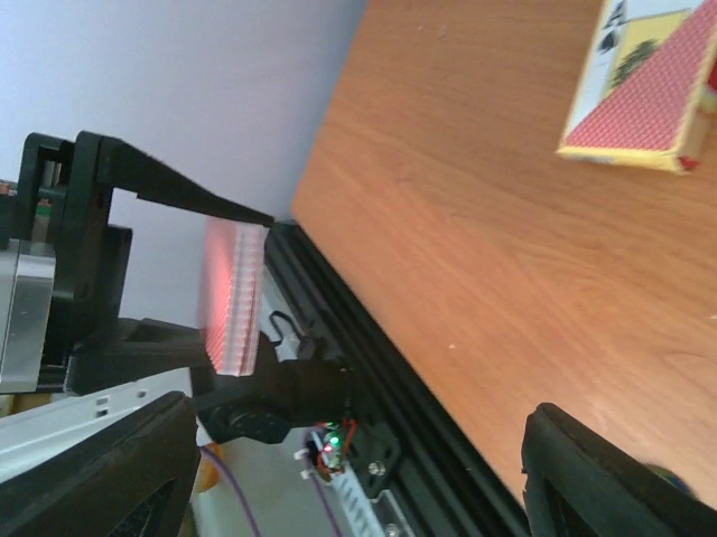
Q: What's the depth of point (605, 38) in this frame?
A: ~9.4 in
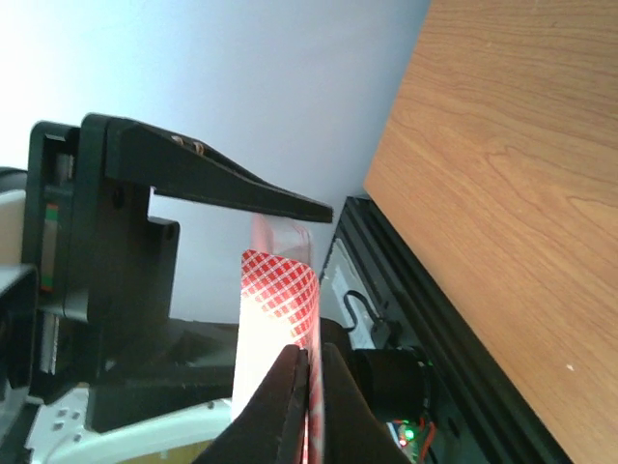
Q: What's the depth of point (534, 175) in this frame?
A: ~10.3 in
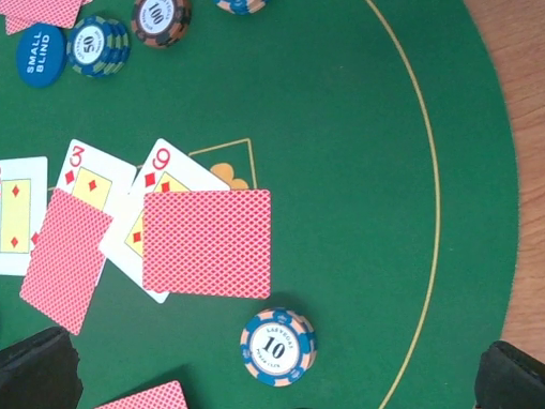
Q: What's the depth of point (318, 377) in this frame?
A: ~8.9 in
